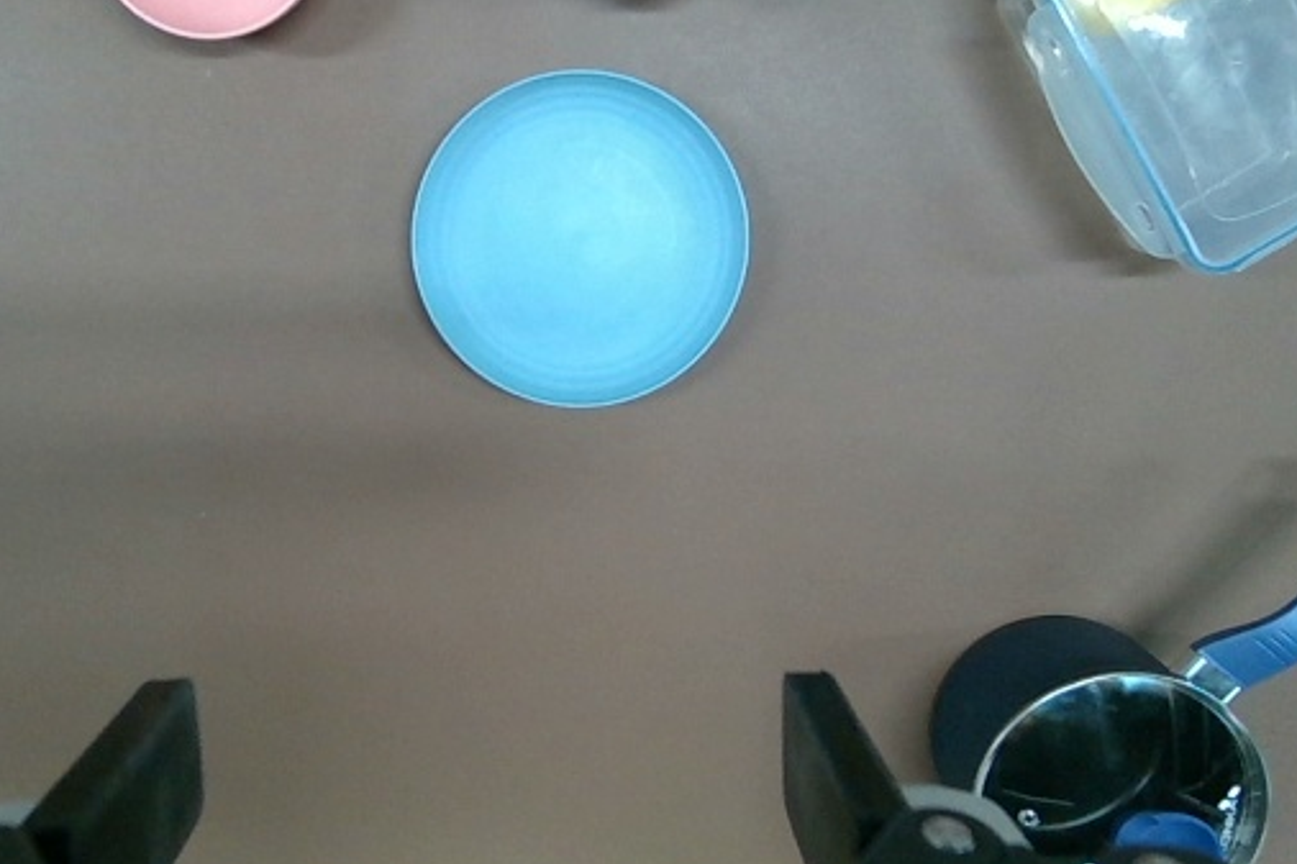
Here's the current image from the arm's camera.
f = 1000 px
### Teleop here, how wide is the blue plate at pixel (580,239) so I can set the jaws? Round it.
approx. 20 centimeters

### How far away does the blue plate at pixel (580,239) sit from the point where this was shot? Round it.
approx. 61 centimeters

